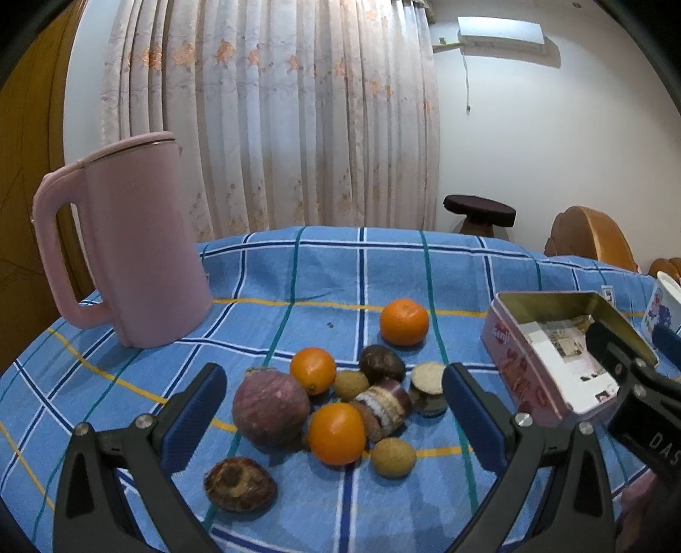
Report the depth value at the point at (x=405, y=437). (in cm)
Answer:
15.3 centimetres
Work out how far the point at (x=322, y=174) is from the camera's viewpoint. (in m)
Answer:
1.208 metres
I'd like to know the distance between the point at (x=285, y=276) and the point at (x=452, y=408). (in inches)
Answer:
9.8 inches
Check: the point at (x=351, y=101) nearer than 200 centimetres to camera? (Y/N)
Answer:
Y
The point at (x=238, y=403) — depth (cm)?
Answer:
13.6 centimetres
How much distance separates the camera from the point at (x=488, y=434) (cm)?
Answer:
6.3 centimetres
